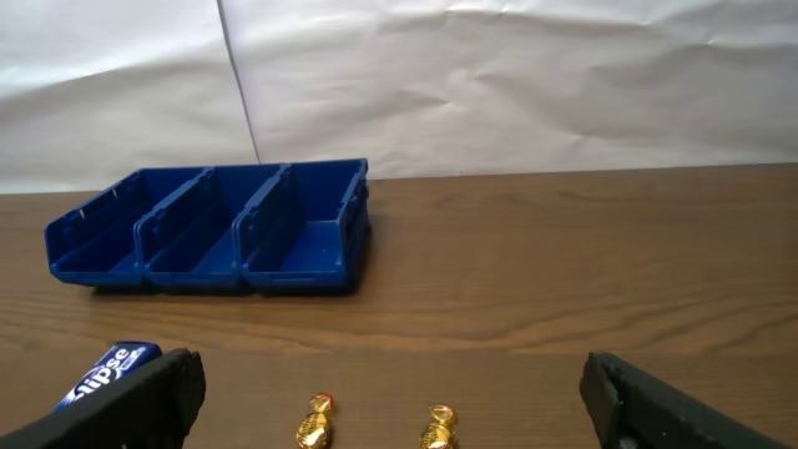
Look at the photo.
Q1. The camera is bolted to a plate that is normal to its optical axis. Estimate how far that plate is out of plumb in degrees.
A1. 30 deg.

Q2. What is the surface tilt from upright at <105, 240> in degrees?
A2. 3 deg.

